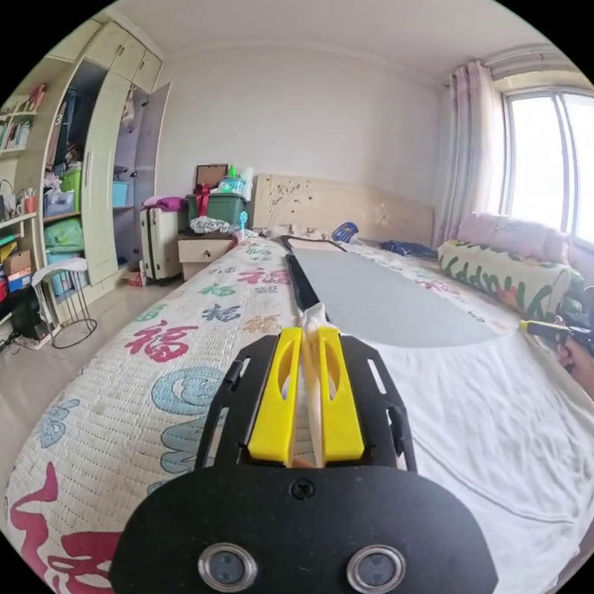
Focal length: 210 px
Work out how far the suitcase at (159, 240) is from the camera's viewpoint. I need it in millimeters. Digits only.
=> 2149
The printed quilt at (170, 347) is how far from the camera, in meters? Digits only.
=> 0.379
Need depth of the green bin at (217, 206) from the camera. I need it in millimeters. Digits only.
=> 2231
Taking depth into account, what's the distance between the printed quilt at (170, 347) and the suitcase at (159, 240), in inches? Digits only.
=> 92.7
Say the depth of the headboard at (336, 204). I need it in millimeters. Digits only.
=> 2701
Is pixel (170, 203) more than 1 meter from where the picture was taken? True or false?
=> True.
